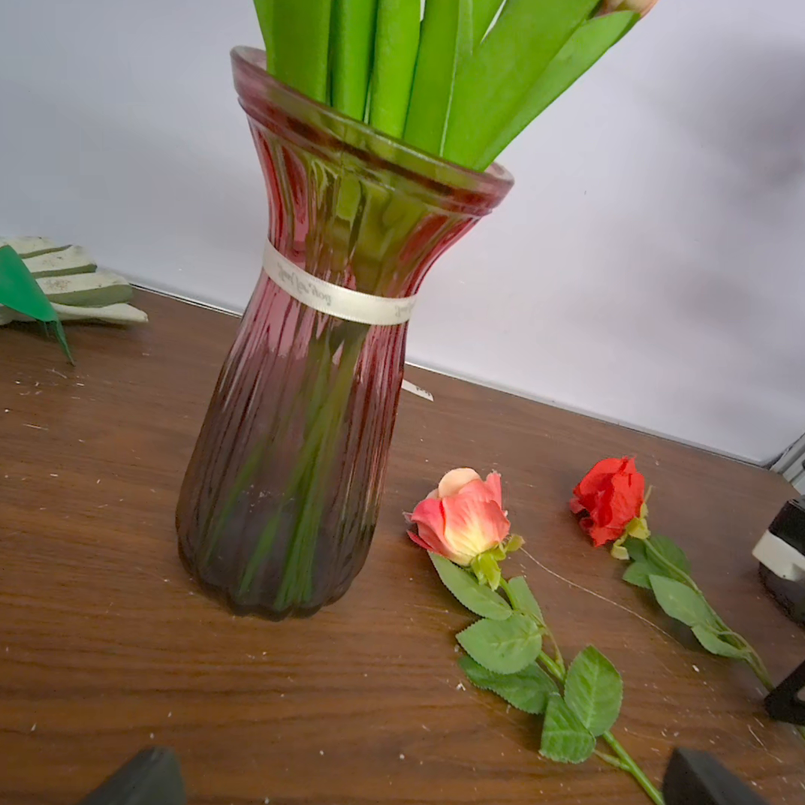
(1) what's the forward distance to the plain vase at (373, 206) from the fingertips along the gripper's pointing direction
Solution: 0.115 m
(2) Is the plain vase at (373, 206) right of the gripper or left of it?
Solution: left
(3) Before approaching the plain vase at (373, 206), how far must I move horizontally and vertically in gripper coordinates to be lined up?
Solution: left by 0.014 m; up by 0.086 m
